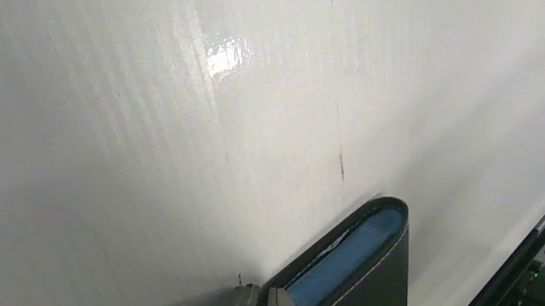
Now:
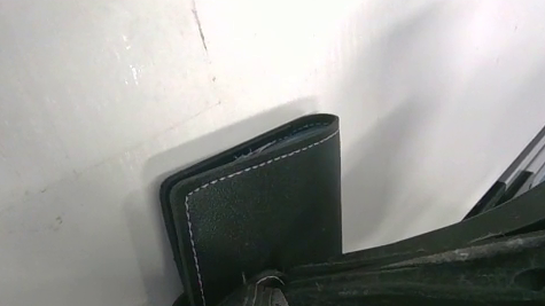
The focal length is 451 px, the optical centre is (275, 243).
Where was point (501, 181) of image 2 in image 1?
[536, 228]
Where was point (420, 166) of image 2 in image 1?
[472, 231]
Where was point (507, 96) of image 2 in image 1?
out of view
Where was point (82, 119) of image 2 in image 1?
[265, 244]
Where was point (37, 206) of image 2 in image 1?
hidden
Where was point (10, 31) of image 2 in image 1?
[238, 196]
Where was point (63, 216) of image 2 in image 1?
out of view
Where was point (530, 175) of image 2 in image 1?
out of view
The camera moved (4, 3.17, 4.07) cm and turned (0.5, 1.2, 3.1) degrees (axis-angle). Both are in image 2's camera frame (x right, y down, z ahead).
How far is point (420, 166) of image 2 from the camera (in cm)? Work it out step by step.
In image 1: (472, 231)
Lens distortion: small
With the camera's turn undone = (472, 231) rotated by (-0.5, -1.2, -3.1) degrees = (460, 225)
Parallax in y = 225 - 166 = 59 px
Pixels from centre = 225 - 243 = -18 px
Depth = (focal length * move down - pixels from centre * move ahead) / parallax = (451 * 3.17 - (-18) * 4.07) / 59 = (1429.67 - (-73.26)) / 59 = 1502.93 / 59 = 25.5 cm
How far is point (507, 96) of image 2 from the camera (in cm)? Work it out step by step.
In image 1: out of view, so can't triangulate
Estimated depth: about 33.1 cm
